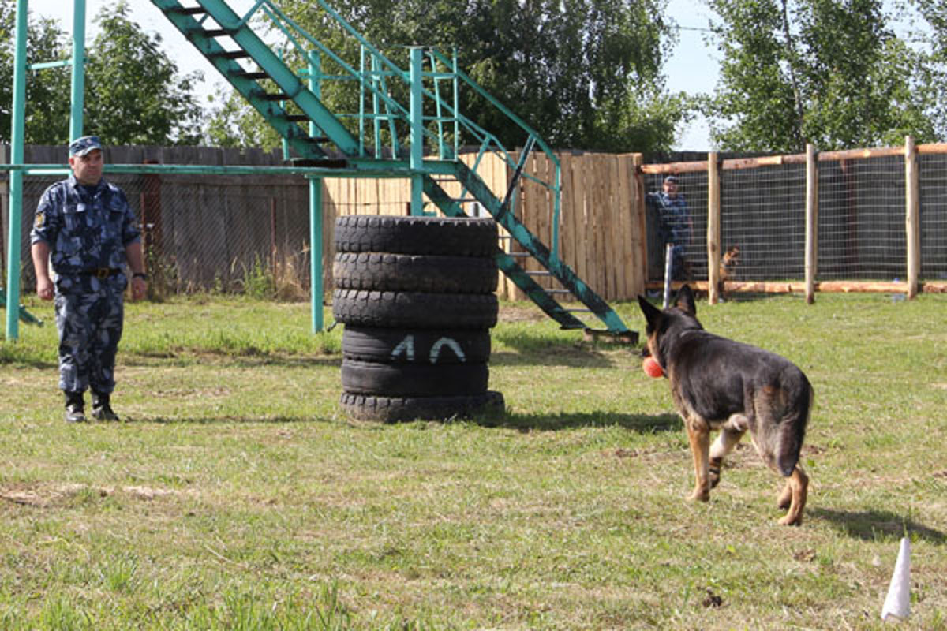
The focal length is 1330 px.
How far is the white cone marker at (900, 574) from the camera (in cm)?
457.4
